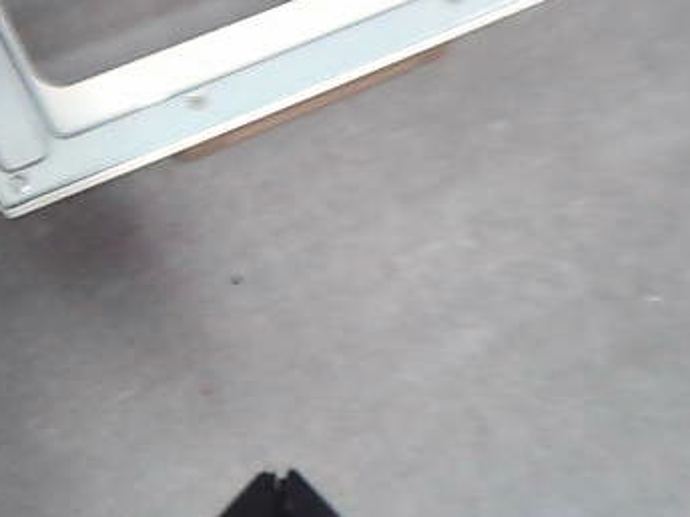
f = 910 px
Seen from the camera, the door at [225, 85] lies at a depth of 0.361 metres.
From where the picture was taken, the spot at pixel [392, 397] is about 0.379 metres away.
Measured from the camera, the closer of the spot at pixel [305, 107] and the spot at pixel [41, 467] is the spot at pixel [41, 467].
Relative to the camera, the spot at pixel [145, 151] sits at a depth of 0.344 metres.
